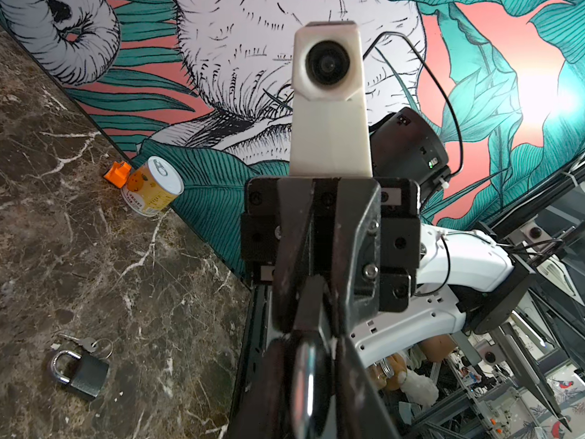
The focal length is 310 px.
[request] Suppose the dark padlock @ (87,379) gets nudged to the left in the picture; would it end up more centred?
[reply] No
[request] Which side edge, right or left, would the thin metal key @ (90,343) leave the frame through if it took the shortest horizontal path out?
[reply] Left
